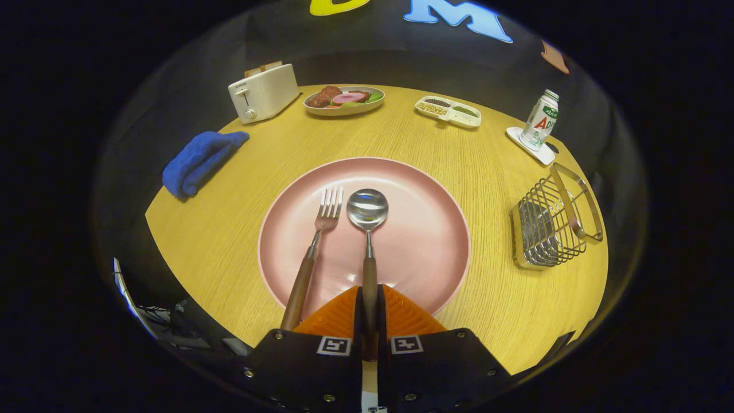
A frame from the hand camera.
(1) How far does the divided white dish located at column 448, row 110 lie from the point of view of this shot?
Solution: 355 mm
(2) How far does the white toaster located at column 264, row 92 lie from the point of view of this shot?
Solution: 280 mm
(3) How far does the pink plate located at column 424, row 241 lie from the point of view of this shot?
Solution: 181 mm
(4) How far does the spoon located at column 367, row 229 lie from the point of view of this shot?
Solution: 186 mm
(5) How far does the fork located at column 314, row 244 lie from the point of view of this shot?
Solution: 164 mm
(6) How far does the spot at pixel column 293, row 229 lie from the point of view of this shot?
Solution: 184 mm
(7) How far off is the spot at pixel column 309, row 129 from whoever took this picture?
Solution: 321 mm
